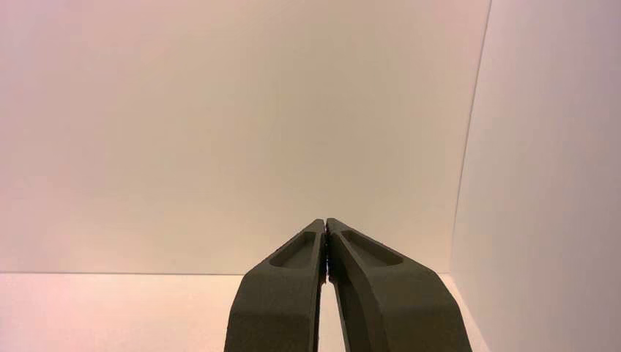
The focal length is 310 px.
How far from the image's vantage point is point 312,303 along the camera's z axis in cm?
7.2

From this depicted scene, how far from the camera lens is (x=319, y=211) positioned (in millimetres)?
637

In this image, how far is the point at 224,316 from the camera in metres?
0.579

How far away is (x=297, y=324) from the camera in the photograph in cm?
6.9

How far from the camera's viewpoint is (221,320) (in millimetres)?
571

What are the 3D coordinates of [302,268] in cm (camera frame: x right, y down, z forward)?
(-0.1, 2.6, 8.8)

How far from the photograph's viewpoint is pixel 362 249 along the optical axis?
10.2 centimetres

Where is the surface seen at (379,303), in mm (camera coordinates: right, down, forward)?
(17, 29, 71)

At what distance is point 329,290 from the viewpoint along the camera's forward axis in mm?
636

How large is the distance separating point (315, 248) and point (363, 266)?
0.021 metres

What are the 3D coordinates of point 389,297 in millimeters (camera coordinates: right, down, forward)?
(20, 28, 73)

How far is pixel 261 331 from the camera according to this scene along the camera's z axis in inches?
2.72

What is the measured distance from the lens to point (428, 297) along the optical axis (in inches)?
2.82

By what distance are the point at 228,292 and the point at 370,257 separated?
0.609 metres
